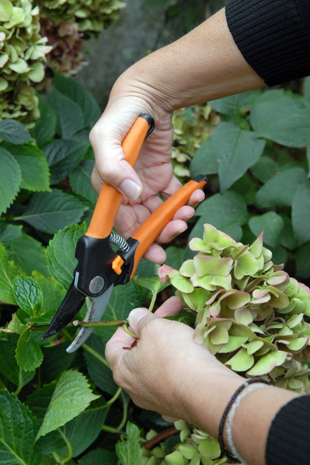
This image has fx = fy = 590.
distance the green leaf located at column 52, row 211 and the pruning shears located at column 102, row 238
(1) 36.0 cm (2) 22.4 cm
(2)
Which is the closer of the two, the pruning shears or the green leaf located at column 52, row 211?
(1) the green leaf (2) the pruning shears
(2)
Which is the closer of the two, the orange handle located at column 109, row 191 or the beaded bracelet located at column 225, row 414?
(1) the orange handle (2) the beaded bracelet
(2)
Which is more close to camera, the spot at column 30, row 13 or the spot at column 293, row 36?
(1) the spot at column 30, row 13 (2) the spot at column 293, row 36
(2)
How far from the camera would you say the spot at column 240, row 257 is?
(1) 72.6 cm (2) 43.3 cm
(2)
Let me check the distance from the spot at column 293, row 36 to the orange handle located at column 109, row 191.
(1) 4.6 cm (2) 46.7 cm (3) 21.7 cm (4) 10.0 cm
(3)
